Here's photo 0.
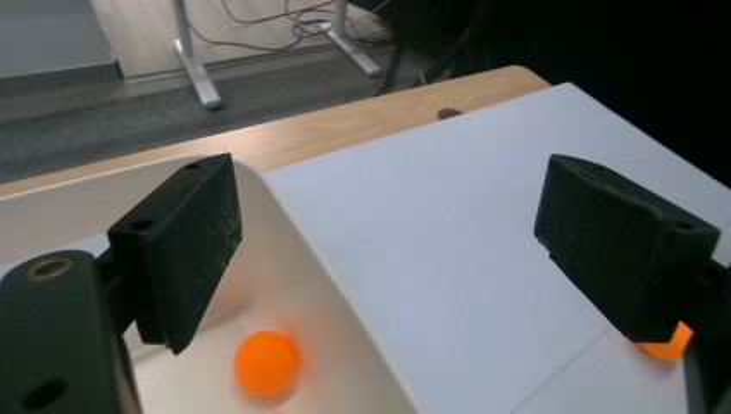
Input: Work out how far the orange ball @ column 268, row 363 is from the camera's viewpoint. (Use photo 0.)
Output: About 25.1 cm.
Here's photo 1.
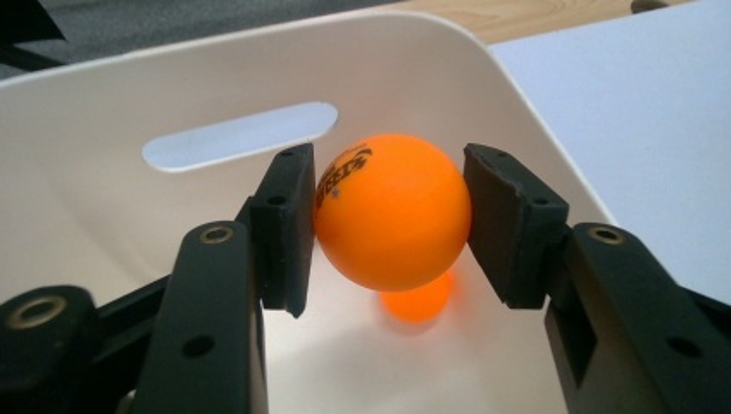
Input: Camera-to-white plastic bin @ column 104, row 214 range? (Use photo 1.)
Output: About 16.7 cm.
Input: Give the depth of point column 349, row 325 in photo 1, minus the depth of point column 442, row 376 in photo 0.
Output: -5.5 cm.
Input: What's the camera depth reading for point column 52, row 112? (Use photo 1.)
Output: About 12.5 cm.
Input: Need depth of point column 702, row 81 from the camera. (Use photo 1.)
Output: About 33.2 cm.
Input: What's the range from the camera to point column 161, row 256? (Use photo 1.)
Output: About 20.1 cm.
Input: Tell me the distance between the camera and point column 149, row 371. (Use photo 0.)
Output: About 25.2 cm.
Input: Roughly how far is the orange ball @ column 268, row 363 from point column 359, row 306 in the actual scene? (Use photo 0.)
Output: About 8.7 cm.
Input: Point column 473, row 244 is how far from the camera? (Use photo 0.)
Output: About 37.1 cm.
